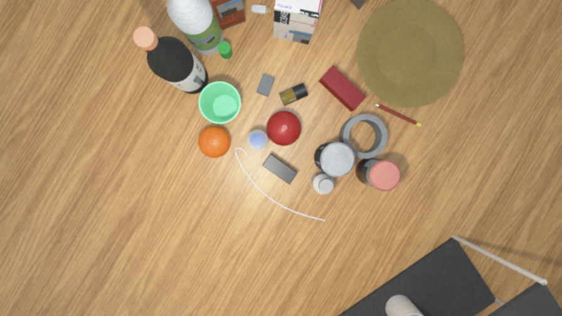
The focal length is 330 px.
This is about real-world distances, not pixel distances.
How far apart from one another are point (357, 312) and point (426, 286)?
18.1 centimetres

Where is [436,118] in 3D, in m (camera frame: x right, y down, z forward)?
(0.379, -0.097, 0.802)

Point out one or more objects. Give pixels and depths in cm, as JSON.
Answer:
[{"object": "block", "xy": [280, 168], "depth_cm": 74.6}, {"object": "box", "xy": [296, 19], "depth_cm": 64.6}, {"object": "pen", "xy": [398, 115], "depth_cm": 79.0}]

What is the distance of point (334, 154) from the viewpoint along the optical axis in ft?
2.254

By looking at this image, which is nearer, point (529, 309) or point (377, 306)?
point (529, 309)

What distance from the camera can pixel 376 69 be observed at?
784 millimetres

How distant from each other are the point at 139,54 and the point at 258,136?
1.170 ft

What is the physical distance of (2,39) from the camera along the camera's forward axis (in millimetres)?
760

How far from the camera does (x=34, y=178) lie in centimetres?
77.6

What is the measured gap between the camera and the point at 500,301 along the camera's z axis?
801 mm

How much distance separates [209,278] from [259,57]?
0.546 meters

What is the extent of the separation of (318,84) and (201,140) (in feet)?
1.001

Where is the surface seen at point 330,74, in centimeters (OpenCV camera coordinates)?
(11.5, -19.2, 75.5)

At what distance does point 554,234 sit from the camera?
0.825m

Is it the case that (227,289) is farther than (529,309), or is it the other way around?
(227,289)

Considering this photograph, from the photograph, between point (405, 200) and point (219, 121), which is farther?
point (405, 200)

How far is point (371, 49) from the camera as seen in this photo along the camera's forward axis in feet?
2.560

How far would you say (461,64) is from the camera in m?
0.778
